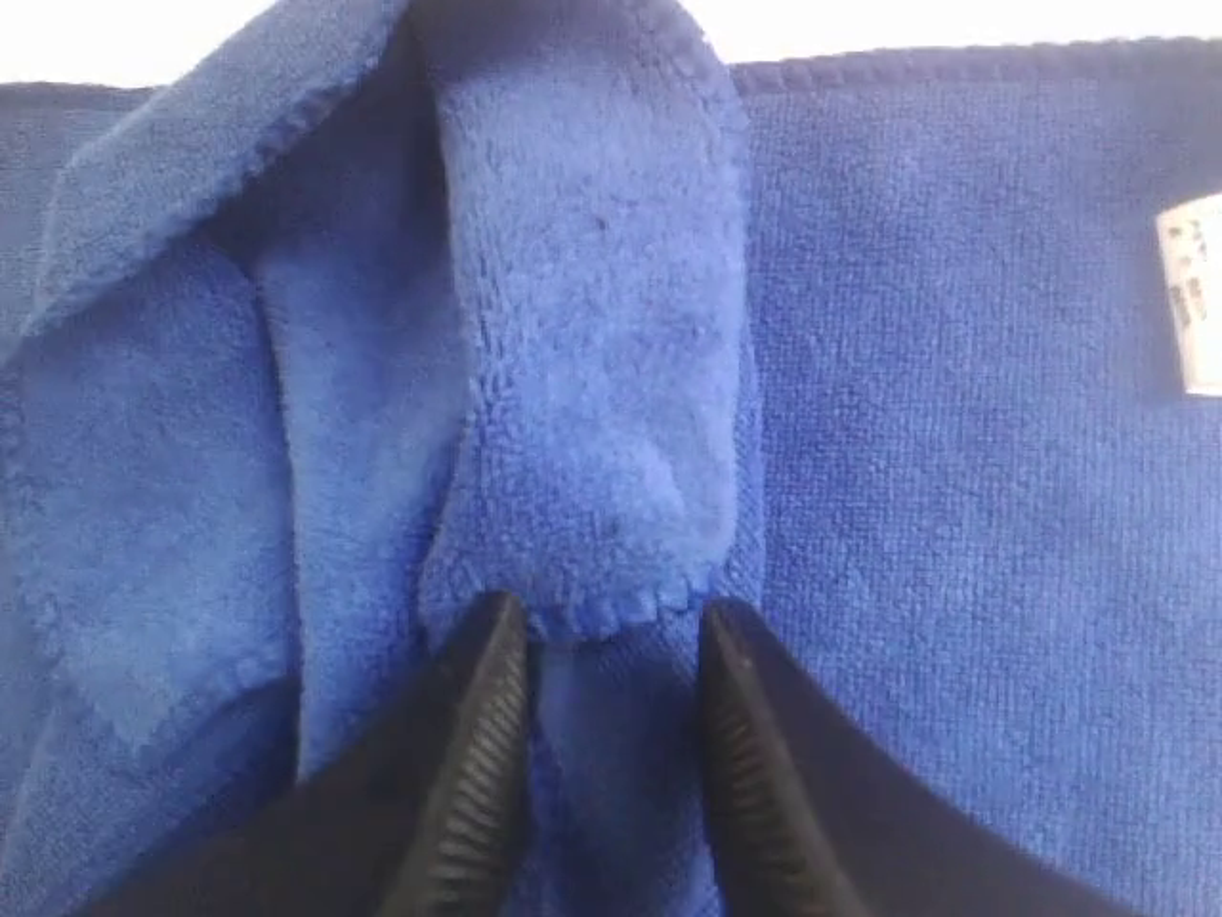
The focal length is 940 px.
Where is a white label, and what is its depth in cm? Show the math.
Pixel: (1192, 297)
Endpoints: (1189, 201), (1189, 392)
Apparent size = 392 - 201 = 191 px
Actual size ≈ 2.7 cm
Depth = focal length · actual size / apparent size = 940 · 2.7 / 191 = 13.3 cm
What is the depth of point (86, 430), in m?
0.154
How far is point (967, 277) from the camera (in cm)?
14.5
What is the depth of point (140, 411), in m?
0.153
